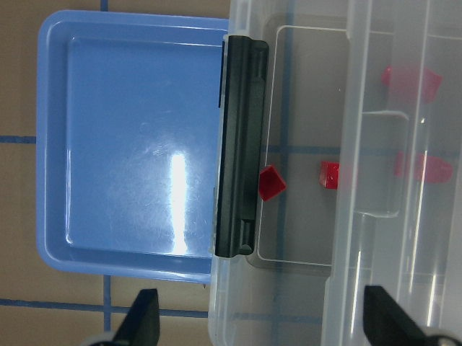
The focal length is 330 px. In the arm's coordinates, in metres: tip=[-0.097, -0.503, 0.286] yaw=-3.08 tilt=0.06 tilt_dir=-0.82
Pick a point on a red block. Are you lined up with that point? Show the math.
Red block: at (329, 169)
Where the gripper would land: (254, 232)
Offset right in the image ≈ 0.092 m
Offset up in the image ≈ 0.045 m
Image right, in the arm's axes = (cos(yaw), sin(yaw)) = (cos(-3.08), sin(-3.08)) = (-0.998, -0.062)
Image up, in the arm's axes = (-sin(yaw), cos(yaw)) = (0.062, -0.998)
Move = offset right × image right + offset up × image up = 0.092 × (-0.998, -0.062) + 0.045 × (0.062, -0.998) = (-0.089, -0.051) m
Goal = tip + move = (-0.097, -0.503) + (-0.089, -0.051) = (-0.186, -0.554) m
Distance to move = √((-0.089)² + (-0.051)²) = 0.103 m
Lined up (within 0.02 m)? 0.103 ≥ 0.02, so no
